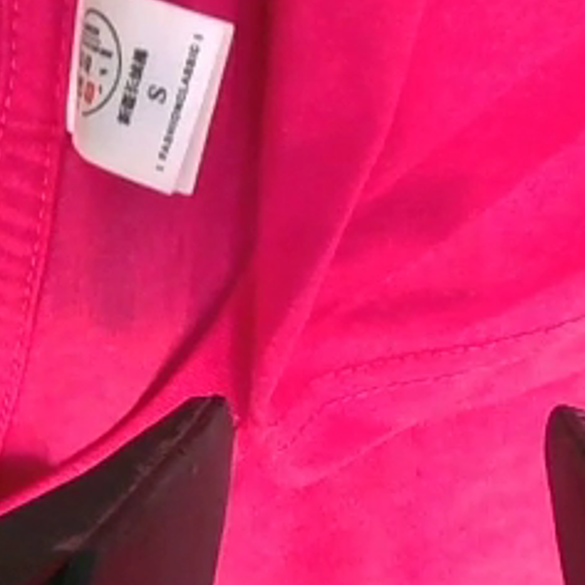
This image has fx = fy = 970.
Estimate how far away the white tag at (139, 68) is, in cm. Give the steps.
Actual size ~ 2.5 cm
Edges: (114, 172), (156, 1)
Size in pixels = sqrt((156 - 114)**2 + (172 - 1)**2) = 176 px
Distance = focal length * actual size / size in pixels = 970 * 2.5 / 176 = 13.8 cm
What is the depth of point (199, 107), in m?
0.136
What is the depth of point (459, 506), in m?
0.212
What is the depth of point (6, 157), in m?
0.154
